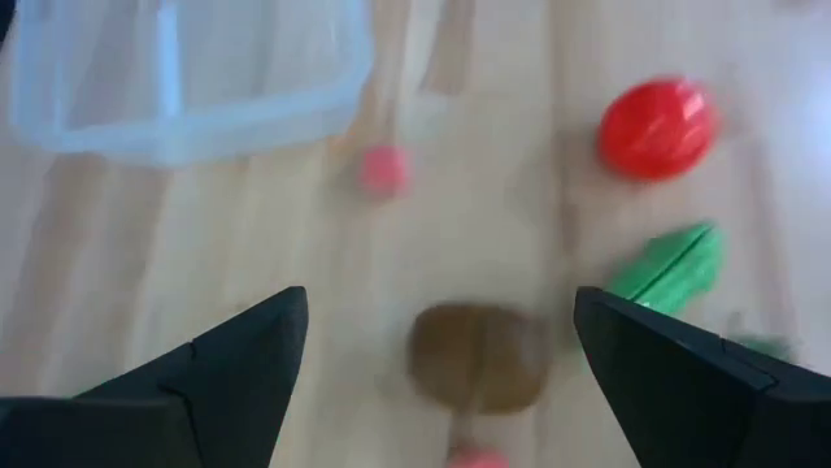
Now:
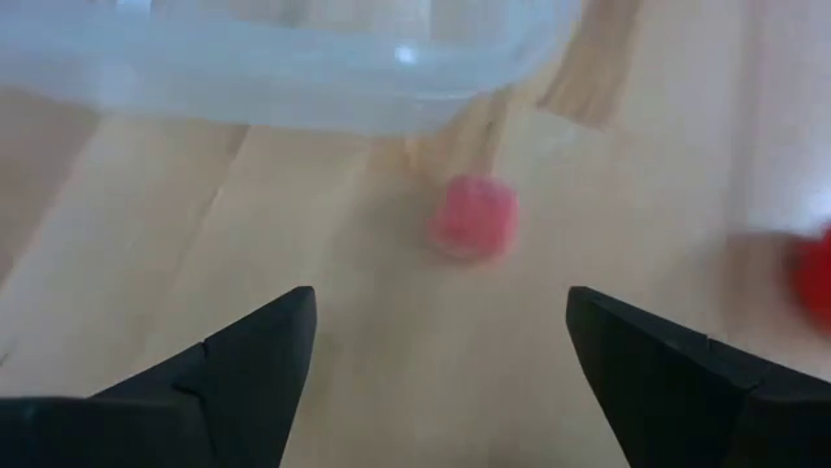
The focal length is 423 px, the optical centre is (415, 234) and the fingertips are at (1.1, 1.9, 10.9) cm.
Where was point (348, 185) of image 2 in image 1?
[314, 170]
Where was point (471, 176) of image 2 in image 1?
[384, 144]
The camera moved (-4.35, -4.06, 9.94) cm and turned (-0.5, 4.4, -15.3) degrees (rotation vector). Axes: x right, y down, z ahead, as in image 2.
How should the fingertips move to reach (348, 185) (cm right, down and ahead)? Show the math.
Match in image 1: (314, 170)
Lens distortion: small
With the camera's turn undone = (314, 170) rotated by (0.5, -4.4, 15.3) degrees = (301, 136)
Parallax in y = 136 - 185 = -49 px
Pixels from centre = 136 - 234 = -98 px
Depth = (focal length · move down - pixels from centre · move ahead) / parallax = (423 · (-4.06) - (-98) · 9.94) / (-49) = (-1717.38 - (-974.12)) / (-49) = -743.26 / (-49) = 15.2 cm
Right of the camera = (x - centre x) · depth / focal length = (348 - 415) · 15.2 / 423 = -2.4 cm
Down from the camera = (y - centre y) · depth / focal length = (185 - 234) · 15.2 / 423 = -1.8 cm
Offset = (right, down, depth) - fingertips = (-2.4, -1.8, 15.2) - (1.1, 1.9, 10.9) = (-3.5, -3.7, 4.3) cm
Is that point where the fingertips would close? no
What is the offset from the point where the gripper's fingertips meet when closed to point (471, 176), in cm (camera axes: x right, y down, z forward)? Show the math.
Match in image 1: (384, 144)
Lens distortion: small
With the camera's turn undone = (384, 144) rotated by (0.5, -4.4, 15.3) degrees = (377, 130)
Parallax in x = 377 - 471 = -94 px
Pixels from centre = 377 - 415 = -38 px
Depth = (focal length · move right - pixels from centre · move ahead) / parallax = (423 · (-4.35) - (-38) · 9.94) / (-94) = (-1840.05 - (-377.72)) / (-94) = -1462.33 / (-94) = 15.6 cm
Right of the camera = (x - centre x) · depth / focal length = (471 - 415) · 15.6 / 423 = 2.1 cm
Down from the camera = (y - centre y) · depth / focal length = (176 - 234) · 15.6 / 423 = -2.1 cm
Offset = (right, down, depth) - fingertips = (2.1, -2.1, 15.6) - (1.1, 1.9, 10.9) = (1.0, -4.0, 4.7) cm
Is that point where the fingertips would close? no
